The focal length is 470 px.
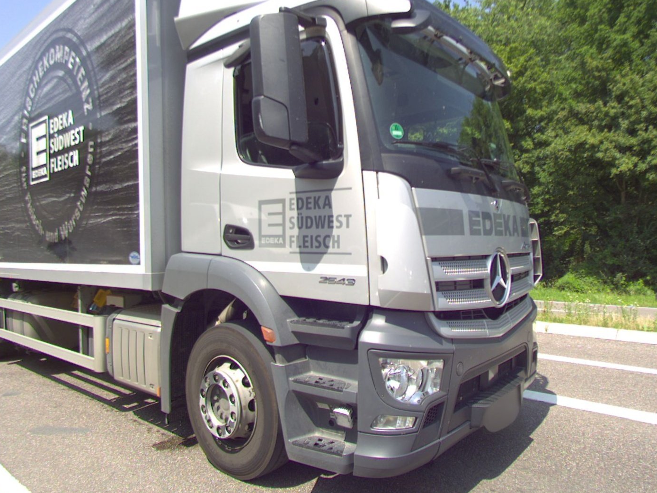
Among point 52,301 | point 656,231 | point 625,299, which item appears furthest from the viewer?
point 656,231

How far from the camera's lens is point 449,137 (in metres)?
2.62

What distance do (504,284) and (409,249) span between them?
1008mm

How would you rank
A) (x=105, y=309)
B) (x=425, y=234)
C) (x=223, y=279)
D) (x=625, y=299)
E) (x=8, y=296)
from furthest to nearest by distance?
(x=625, y=299) > (x=8, y=296) > (x=105, y=309) > (x=223, y=279) > (x=425, y=234)

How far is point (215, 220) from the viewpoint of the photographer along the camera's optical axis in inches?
123

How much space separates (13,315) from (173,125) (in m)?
3.88

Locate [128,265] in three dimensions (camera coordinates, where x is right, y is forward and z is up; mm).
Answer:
(-1534, 3659, -142)

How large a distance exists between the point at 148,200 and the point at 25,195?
2293mm

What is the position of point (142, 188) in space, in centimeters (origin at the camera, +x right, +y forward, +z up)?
(-136, 348, 41)

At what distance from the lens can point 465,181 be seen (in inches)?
103

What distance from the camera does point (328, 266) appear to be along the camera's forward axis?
2.46m

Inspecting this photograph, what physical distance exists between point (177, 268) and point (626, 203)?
879 inches

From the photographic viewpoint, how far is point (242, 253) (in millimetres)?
2996

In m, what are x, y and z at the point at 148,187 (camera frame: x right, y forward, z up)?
(-1.38, 3.65, 0.44)

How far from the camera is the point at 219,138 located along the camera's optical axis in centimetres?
312

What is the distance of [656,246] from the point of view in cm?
2057

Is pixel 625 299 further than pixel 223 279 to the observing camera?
Yes

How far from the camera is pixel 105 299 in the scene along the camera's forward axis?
17.6ft

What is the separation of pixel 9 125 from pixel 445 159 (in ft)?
16.9

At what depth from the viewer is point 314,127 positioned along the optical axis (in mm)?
4441

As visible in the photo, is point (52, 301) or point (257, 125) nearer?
point (257, 125)

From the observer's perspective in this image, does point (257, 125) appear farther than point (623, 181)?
No

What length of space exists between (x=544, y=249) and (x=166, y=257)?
2918 millimetres
